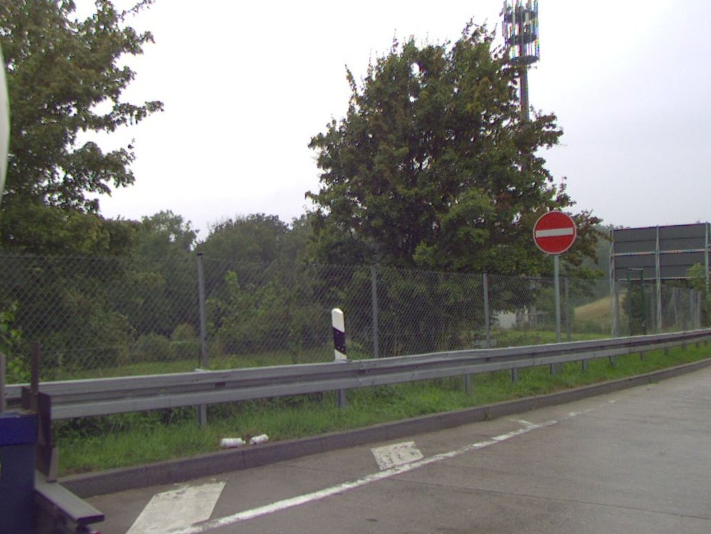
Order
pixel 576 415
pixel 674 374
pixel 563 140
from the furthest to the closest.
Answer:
pixel 563 140, pixel 674 374, pixel 576 415

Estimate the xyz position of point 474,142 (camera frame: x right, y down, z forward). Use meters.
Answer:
(3.21, -3.29, 20.08)

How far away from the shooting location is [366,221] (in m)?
18.8

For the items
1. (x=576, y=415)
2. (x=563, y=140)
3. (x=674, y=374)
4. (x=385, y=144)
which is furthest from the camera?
(x=563, y=140)

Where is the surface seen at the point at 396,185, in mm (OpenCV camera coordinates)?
(1032, -2025, 18669)

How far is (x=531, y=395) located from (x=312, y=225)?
1098 cm

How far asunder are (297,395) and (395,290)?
10.1 meters

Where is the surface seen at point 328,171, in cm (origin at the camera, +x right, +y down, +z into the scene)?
(-86, -277, 2148)

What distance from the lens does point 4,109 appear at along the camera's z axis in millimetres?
2749

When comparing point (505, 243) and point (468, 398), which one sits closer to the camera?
point (468, 398)

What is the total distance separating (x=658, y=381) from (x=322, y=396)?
7.48m

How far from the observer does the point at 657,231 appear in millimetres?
38064

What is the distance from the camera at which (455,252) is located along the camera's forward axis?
1934cm

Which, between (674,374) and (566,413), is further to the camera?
(674,374)

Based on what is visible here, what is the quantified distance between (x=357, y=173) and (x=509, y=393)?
390 inches

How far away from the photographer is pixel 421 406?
348 inches

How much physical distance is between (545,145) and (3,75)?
19.3m

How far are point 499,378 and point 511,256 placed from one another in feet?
26.3

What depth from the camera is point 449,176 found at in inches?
738

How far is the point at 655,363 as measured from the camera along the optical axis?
15091 millimetres

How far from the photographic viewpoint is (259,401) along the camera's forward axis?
8.01 meters

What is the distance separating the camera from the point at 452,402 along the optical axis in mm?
9171

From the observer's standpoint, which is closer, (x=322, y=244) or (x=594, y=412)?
(x=594, y=412)
